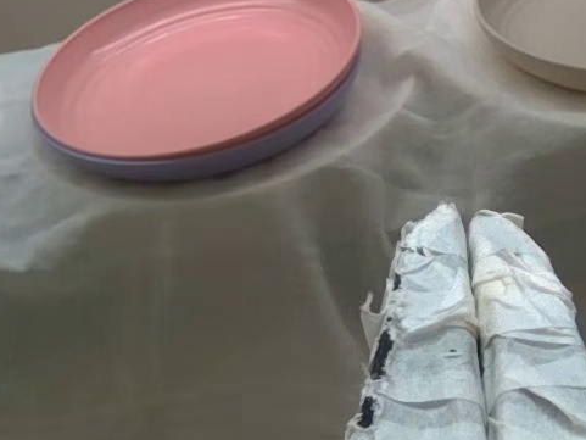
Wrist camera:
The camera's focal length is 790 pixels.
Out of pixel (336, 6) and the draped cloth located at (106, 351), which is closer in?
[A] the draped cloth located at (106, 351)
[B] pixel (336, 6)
[A] the draped cloth located at (106, 351)
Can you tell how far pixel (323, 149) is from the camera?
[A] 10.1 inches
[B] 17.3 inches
[B] 17.3 inches
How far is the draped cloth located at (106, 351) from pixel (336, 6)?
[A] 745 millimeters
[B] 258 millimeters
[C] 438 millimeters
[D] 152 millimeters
[B] 258 millimeters
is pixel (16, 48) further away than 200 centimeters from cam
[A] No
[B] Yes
[A] No
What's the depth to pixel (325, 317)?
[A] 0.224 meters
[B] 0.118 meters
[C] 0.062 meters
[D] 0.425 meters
[D] 0.425 meters
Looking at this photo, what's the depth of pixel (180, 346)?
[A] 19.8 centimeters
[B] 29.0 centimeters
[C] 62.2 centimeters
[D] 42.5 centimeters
[D] 42.5 centimeters
